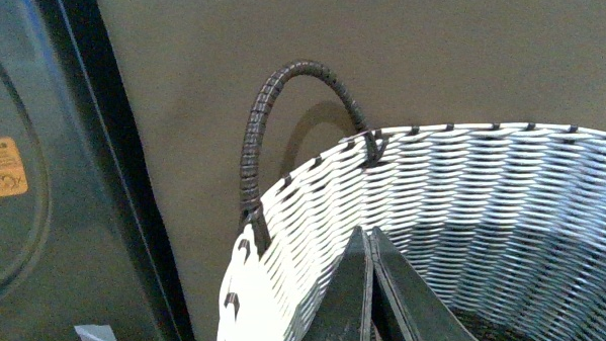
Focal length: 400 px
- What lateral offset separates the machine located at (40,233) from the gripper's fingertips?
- Left: 11.6 inches.
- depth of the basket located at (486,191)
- 15.7 inches.
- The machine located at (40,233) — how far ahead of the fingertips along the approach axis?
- 9.0 inches.
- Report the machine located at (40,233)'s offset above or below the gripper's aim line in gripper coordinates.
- Down: 8.2 inches.
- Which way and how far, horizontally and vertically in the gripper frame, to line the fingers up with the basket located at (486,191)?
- Right: 6.0 inches and down: 6.7 inches.
